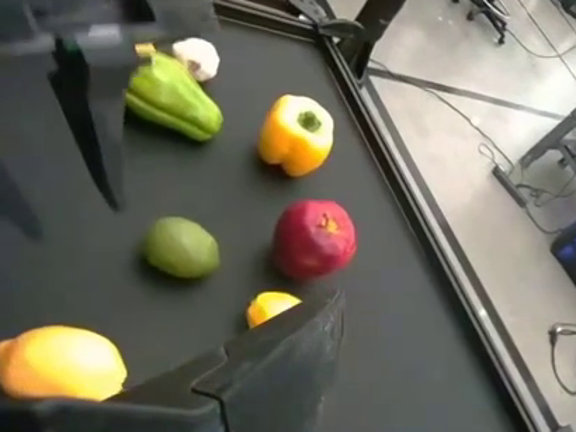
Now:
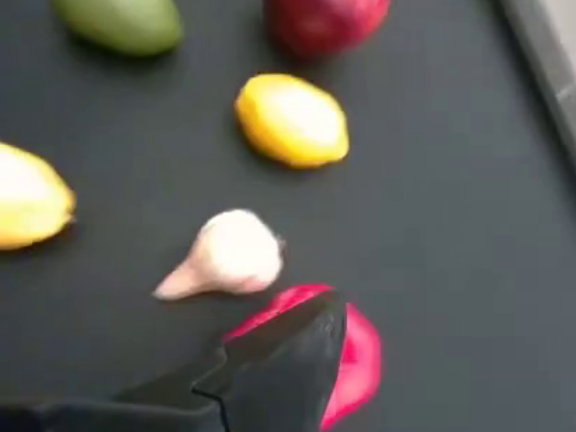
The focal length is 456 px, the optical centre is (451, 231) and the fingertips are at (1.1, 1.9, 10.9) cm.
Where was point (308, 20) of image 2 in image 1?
[306, 257]
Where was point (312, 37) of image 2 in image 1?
[306, 267]
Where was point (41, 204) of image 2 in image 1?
[112, 375]
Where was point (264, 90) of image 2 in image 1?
[270, 302]
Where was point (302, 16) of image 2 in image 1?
[301, 253]
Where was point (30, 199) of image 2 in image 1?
[106, 371]
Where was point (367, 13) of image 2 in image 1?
[343, 252]
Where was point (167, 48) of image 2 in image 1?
[207, 273]
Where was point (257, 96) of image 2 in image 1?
[265, 305]
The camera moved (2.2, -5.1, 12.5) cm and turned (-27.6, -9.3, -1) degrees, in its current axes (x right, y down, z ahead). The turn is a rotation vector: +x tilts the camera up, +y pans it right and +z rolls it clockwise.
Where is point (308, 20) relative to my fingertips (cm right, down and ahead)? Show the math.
Match in image 1: (306, 257)
Lens distortion: small
Without the rotation = (306, 257) rotated by (27.6, 9.3, 1) degrees = (377, 26)
Disparity in x = 377 - 308 = 69 px
Pixels from centre = 377 - 451 = -74 px
Depth = (focal length * move right - pixels from centre * move ahead) / disparity = (456 * 2.2 - (-74) * 12.5) / 69 = (1003.2 - (-925)) / 69 = 1928.2 / 69 = 27.9 cm
Right of the camera ~ -8.8 cm
Down from the camera ~ -13.0 cm
Offset = (right, down, depth) - fingertips = (-8.8, -13.0, 27.9) - (1.1, 1.9, 10.9) = (-9.9, -14.9, 17.0) cm
Between the fingers? no
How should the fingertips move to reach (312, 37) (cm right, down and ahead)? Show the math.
Match in image 1: (306, 267)
Lens distortion: small
Without the rotation = (306, 267) rotated by (27.6, 9.3, 1) degrees = (378, 37)
Disparity in x = 378 - 312 = 66 px
Pixels from centre = 378 - 451 = -73 px
Depth = (focal length * move right - pixels from centre * move ahead) / disparity = (456 * 2.2 - (-73) * 12.5) / 66 = (1003.2 - (-912.5)) / 66 = 1915.7 / 66 = 29.0 cm
Right of the camera = (x - centre x) * depth / focal length = (312 - 451) * 29.0 / 456 = -8.8 cm
Down from the camera = (y - centre y) * depth / focal length = (37 - 231) * 29.0 / 456 = -12.3 cm
Offset = (right, down, depth) - fingertips = (-8.8, -12.3, 29.0) - (1.1, 1.9, 10.9) = (-9.9, -14.2, 18.1) cm
Between the fingers? no
